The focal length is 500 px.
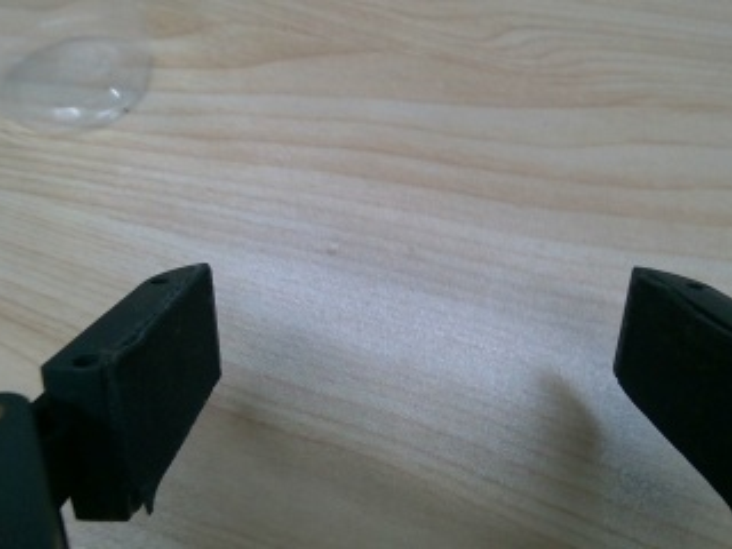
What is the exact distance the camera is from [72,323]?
0.383 ft

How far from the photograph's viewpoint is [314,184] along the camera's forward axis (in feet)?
0.447

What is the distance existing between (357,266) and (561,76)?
3.74 inches

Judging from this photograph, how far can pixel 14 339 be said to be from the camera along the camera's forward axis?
0.377ft

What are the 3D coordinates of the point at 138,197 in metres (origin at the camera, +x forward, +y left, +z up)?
(0.135, 0.061, 0.021)

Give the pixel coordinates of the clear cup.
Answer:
[72,81]

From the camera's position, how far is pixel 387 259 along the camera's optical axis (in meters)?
0.125

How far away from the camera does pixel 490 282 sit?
121mm

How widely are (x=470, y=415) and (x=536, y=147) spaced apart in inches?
3.18

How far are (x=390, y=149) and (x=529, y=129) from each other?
42mm

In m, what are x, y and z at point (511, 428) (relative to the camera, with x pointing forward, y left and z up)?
(0.104, -0.031, -0.032)

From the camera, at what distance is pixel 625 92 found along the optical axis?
0.504 ft

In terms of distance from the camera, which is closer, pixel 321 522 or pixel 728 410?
pixel 728 410

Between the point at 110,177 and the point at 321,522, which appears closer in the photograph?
the point at 321,522

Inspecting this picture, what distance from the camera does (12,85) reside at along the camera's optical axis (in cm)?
13.4

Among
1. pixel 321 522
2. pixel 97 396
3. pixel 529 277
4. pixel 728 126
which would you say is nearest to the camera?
pixel 97 396

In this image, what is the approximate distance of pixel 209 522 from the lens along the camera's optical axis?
96 millimetres

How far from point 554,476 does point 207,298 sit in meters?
0.076
